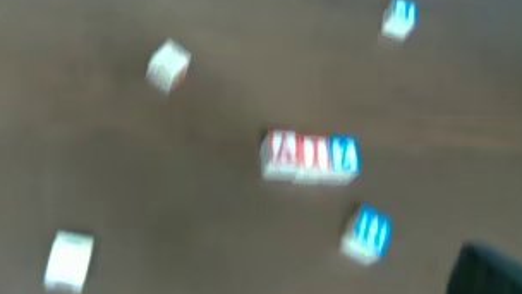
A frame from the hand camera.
What distance is the cube at (366, 236) from the camera at?
=> It's about 20 inches away.
Width of the cube at (366, 236) greater than 0.7 inches? (yes/no)
=> yes
Tell me the distance between the camera and the block at (169, 64).
=> About 22 inches from the camera.
